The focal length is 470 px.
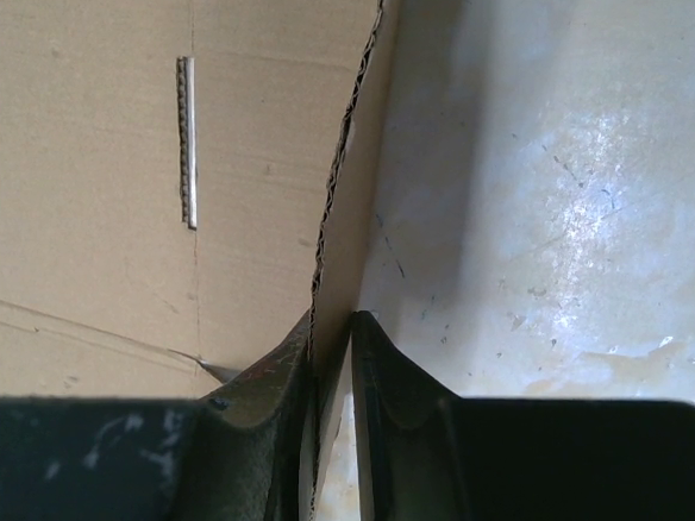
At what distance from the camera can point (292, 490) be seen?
0.234 ft

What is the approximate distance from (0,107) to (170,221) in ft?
0.261

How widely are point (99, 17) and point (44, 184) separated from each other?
7.2cm

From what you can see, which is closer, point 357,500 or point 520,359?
point 520,359

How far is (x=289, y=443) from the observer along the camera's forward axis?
2.61 inches

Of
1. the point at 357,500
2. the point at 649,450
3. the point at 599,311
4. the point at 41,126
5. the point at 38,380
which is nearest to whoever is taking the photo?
the point at 649,450

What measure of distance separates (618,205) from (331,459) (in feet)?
0.491

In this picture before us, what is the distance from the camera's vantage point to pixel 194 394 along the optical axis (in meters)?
0.207

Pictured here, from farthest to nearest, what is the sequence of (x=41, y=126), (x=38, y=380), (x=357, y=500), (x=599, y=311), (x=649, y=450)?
(x=38, y=380) > (x=357, y=500) > (x=41, y=126) > (x=599, y=311) > (x=649, y=450)

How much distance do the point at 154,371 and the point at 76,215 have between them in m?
0.075

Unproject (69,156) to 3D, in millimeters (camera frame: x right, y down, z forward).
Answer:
(-106, -40, 175)

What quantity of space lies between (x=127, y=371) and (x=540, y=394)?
175mm

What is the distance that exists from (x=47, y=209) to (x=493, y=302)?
17.8 centimetres

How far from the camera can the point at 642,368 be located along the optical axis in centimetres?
14.9

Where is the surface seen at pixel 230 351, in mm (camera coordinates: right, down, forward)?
(-48, 37, 191)

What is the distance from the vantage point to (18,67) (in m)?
0.166

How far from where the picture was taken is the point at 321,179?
0.152m

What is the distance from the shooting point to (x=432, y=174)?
0.468 ft

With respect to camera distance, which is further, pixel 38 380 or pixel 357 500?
pixel 38 380

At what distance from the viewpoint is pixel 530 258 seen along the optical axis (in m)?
0.145

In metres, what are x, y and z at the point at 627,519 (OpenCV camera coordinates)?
(0.018, 0.016, 0.029)

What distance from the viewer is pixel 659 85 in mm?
118

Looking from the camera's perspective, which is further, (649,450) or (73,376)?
(73,376)
